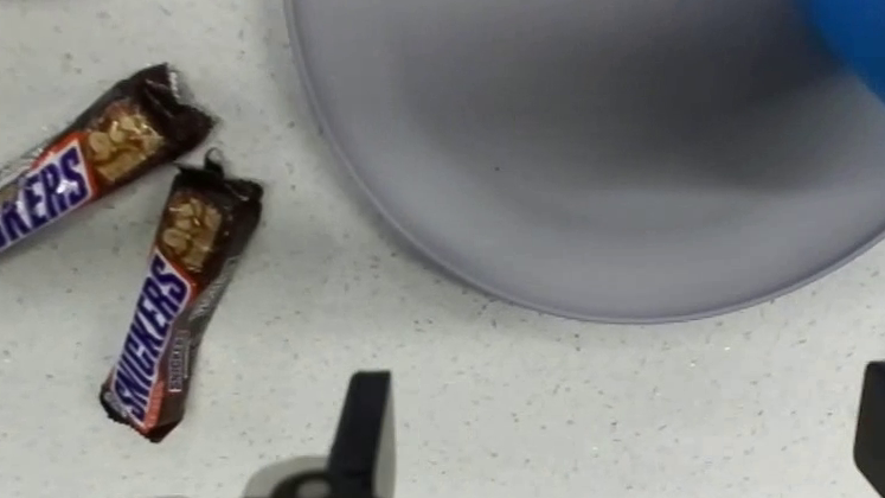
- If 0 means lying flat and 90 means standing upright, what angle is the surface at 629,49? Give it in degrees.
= 1
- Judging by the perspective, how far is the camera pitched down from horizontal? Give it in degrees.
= 64
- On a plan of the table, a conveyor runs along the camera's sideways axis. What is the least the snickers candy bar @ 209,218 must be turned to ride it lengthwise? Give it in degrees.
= 65
